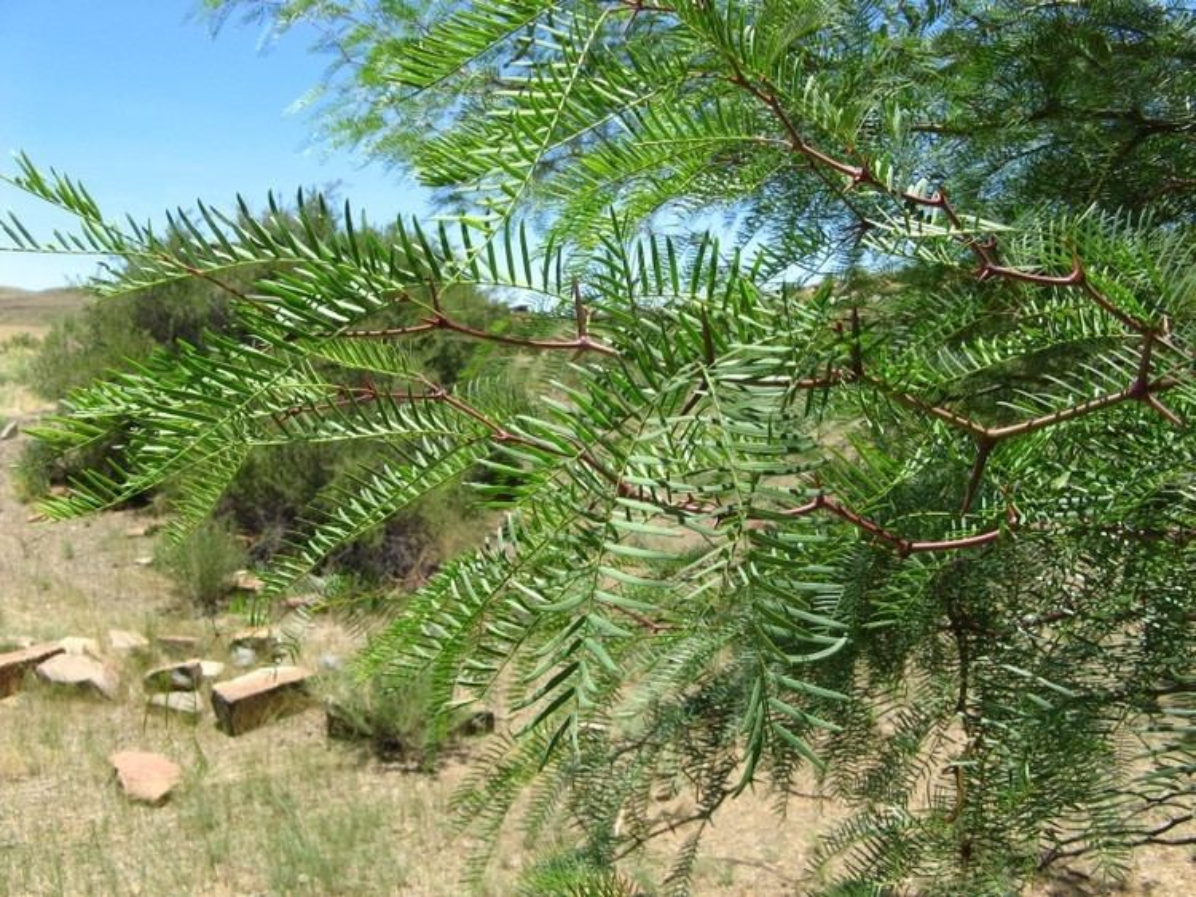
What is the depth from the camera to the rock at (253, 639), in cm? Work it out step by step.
Edge pixels: (229, 641), (278, 638)
Real size across the view ≈ 25.1 cm
Apparent size = √((278 − 229)² + (641 − 638)²) = 49 px
Focal length ≈ 950 px
Depth = focal length × real size / apparent size = 950 × 25.1 / 49 = 486.6 cm
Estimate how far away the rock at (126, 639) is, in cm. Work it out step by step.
Edge pixels: (108, 640), (149, 643)
Real size across the view ≈ 20.7 cm
Apparent size = √((149 − 108)² + (643 − 640)²) = 41 px
Depth = focal length × real size / apparent size = 950 × 20.7 / 41 = 479.6 cm
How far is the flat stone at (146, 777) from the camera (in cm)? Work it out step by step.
Edge pixels: (114, 773), (181, 773)
Real size across the view ≈ 23.8 cm
Apparent size = 181 − 114 = 67 px
Depth = focal length × real size / apparent size = 950 × 23.8 / 67 = 337.5 cm
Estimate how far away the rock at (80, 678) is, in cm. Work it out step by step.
Edge pixels: (35, 667), (116, 686)
Real size across the view ≈ 36.3 cm
Apparent size = √((116 − 35)² + (686 − 667)²) = 83 px
Depth = focal length × real size / apparent size = 950 × 36.3 / 83 = 415.5 cm
